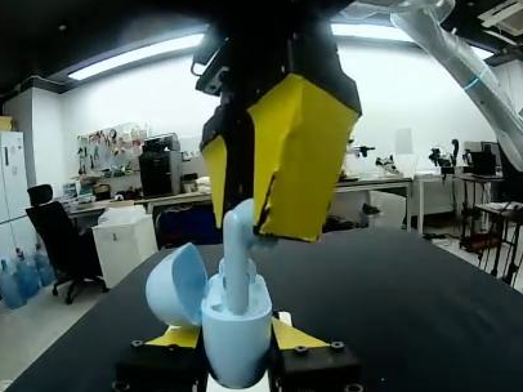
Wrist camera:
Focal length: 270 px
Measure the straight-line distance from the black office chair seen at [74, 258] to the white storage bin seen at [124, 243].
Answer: Around 0.583 m, point to point.
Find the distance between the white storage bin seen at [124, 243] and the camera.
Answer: Maybe 2.130 m.
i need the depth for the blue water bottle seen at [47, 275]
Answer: Approximately 2.411 m.
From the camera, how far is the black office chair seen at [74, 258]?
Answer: The depth is 2.148 m.
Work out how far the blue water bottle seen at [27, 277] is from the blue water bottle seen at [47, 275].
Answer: 0.298 m
